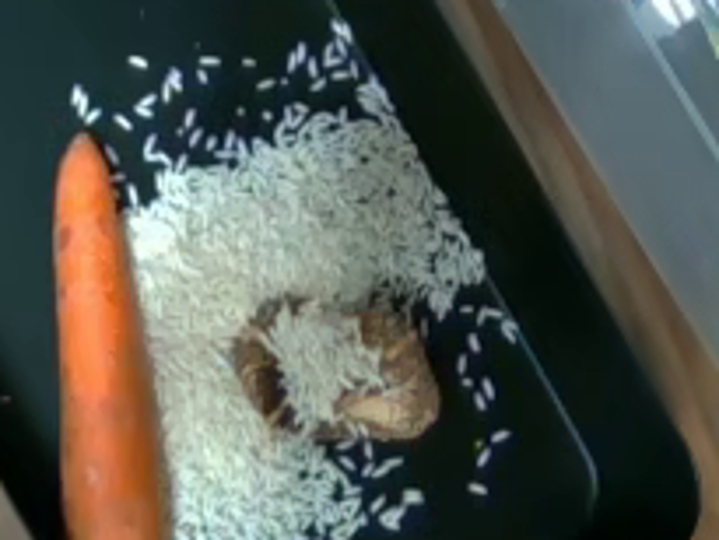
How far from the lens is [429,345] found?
0.384 metres

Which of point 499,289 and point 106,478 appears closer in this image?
point 106,478

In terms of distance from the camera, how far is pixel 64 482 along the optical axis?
319mm

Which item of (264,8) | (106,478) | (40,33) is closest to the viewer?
(106,478)

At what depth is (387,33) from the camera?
0.379 metres

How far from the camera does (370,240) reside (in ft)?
1.242

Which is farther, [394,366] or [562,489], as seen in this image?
[562,489]

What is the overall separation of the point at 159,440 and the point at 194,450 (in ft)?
0.043

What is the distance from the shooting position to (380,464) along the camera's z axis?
371 mm

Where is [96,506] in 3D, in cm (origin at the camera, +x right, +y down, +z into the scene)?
(-7.4, 6.6, 31.2)

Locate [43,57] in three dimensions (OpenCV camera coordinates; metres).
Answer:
(-0.098, -0.066, 0.343)

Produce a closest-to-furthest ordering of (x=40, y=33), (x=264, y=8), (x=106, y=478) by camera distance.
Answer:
(x=106, y=478), (x=40, y=33), (x=264, y=8)

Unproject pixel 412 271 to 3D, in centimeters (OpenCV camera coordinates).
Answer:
(1.5, 0.1, 38.3)

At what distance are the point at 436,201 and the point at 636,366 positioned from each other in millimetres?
82

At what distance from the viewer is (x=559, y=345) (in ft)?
1.283

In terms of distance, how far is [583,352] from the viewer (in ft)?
1.268

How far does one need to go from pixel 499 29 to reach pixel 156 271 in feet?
0.497

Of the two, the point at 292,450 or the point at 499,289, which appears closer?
the point at 292,450

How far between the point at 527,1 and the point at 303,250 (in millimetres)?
115

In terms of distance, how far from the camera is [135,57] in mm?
354

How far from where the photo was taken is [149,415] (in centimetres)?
33.2

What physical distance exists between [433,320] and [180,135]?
103 mm
